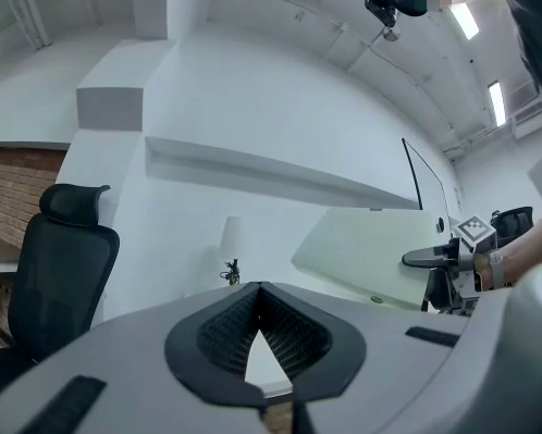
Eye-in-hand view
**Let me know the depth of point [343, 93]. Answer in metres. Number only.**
1.34

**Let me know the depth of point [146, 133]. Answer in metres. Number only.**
0.62

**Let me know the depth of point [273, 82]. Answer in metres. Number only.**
1.00

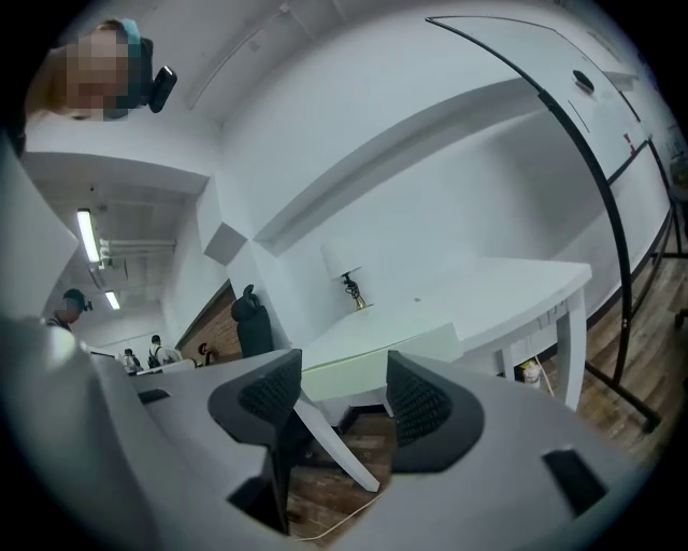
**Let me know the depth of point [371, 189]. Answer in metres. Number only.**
0.84

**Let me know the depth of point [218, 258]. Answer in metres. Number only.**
1.13

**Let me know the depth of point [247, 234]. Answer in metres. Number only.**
1.03

